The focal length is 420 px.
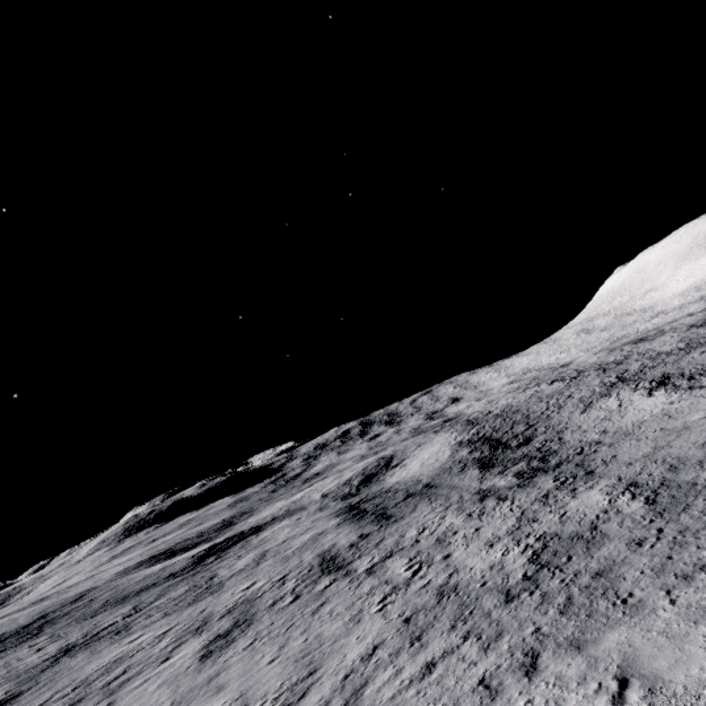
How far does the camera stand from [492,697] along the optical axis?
8129 mm

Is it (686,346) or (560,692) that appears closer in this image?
(560,692)

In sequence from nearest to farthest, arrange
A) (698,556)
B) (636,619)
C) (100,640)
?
(636,619)
(698,556)
(100,640)

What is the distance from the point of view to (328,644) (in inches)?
587

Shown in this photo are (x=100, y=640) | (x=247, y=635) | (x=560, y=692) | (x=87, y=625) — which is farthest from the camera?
(x=87, y=625)

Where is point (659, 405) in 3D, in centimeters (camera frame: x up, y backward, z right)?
(-473, -3575, 2648)

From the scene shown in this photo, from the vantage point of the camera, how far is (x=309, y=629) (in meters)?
17.4

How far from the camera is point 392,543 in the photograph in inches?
1011

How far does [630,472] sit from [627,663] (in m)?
16.9

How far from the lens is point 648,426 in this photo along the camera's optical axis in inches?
1207

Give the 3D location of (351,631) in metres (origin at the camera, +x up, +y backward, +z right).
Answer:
(-10.44, -15.22, -0.03)

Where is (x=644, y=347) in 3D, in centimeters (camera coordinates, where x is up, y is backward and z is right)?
(49, -6792, 4765)

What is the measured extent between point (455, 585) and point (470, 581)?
23.1 inches

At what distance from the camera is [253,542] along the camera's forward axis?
156ft

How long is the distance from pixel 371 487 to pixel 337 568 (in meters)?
30.9

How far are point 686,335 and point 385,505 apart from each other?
53806 mm

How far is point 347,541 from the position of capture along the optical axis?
1213 inches

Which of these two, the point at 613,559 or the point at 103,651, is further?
the point at 103,651

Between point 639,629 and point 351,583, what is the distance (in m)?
15.6

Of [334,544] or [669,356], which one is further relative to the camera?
[669,356]

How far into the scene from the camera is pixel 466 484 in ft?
116

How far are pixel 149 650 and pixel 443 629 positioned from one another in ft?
68.6

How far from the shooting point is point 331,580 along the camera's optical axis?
76.1 ft
